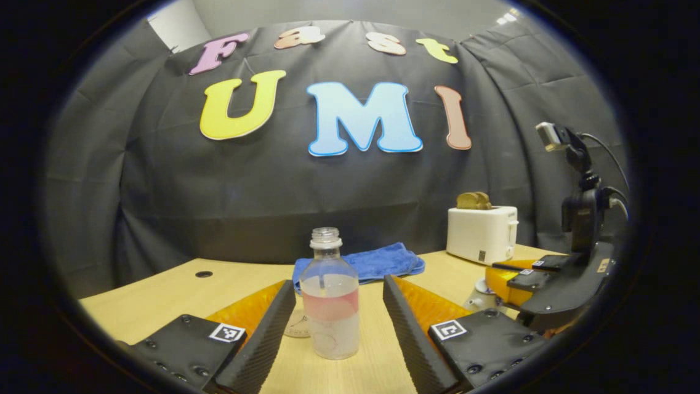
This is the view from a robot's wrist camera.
Tell me how far into the scene the spot at pixel x=380, y=297 sits, measured from the camera. I need it in millimeters. Return JSON.
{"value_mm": 383}
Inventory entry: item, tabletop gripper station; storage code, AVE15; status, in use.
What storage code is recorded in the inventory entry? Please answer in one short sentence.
The recorded storage code is AVE15.
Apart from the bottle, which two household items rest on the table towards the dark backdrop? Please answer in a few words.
A blue cloth and a white toaster
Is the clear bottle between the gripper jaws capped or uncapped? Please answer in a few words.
Uncapped
Order the spot at pixel x=339, y=213 and the point at x=296, y=326 by distance to the camera: which is closest? Return JSON.
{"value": "point at x=296, y=326"}
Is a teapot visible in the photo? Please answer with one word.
No
Let me know whether the point at x=479, y=296 is farther from the camera than 100 mm. Return JSON.
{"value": true}
